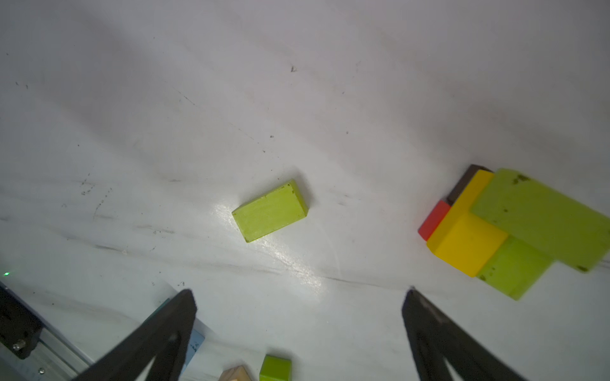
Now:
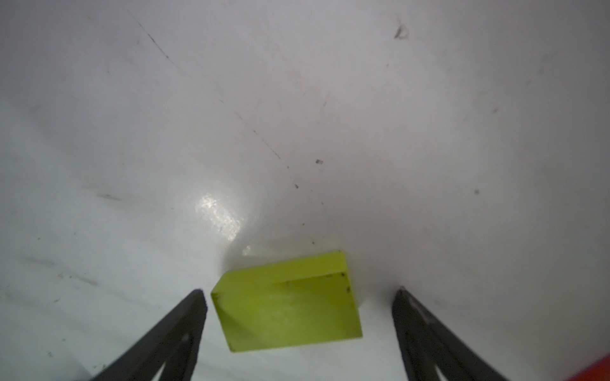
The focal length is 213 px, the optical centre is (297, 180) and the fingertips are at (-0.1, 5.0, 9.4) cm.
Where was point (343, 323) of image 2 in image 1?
[295, 211]
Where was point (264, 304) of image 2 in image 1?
[257, 211]
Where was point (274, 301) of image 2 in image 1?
[261, 208]
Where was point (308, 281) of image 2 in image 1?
[274, 193]
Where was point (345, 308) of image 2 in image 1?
[293, 201]
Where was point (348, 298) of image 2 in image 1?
[294, 196]
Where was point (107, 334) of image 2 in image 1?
[183, 262]
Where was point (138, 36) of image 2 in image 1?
[179, 98]
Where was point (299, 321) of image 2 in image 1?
[274, 216]
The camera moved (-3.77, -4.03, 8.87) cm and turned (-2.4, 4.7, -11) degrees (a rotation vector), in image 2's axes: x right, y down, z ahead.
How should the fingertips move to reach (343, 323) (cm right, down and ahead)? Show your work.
In image 1: (295, 211)
Lens distortion: small
Without the rotation = (295, 211) rotated by (2.4, -4.7, 11) degrees = (273, 200)
Shift in y = 200 - 323 = -123 px
Pixels from centre = 200 - 180 = 20 px
Depth = (focal length * move down - pixels from centre * move ahead) / shift = (213 * (-4.03) - 20 * 8.87) / (-123) = (-858.39 - 177.4) / (-123) = -1035.79 / (-123) = 8.4 cm
Right of the camera ~ 1.8 cm
Down from the camera ~ 5.3 cm
Offset = (right, down, depth) - fingertips = (1.8, 5.3, 8.4) - (-0.1, 5.0, 9.4) = (1.9, 0.3, -1.0) cm
Would closing now pinch that exact spot? yes
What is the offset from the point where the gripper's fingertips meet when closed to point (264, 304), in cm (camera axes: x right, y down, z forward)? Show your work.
In image 1: (257, 211)
Lens distortion: small
Without the rotation = (257, 211) rotated by (2.4, -4.7, 11) degrees = (234, 193)
Shift in y = 193 - 304 = -111 px
Pixels from centre = 193 - 180 = 13 px
Depth = (focal length * move down - pixels from centre * move ahead) / shift = (213 * (-4.03) - 13 * 8.87) / (-111) = (-858.39 - 115.31) / (-111) = -973.7 / (-111) = 8.8 cm
Right of the camera ~ -1.4 cm
Down from the camera ~ 4.8 cm
Offset = (right, down, depth) - fingertips = (-1.4, 4.8, 8.8) - (-0.1, 5.0, 9.4) = (-1.3, -0.2, -0.6) cm
Would closing now pinch that exact spot? yes
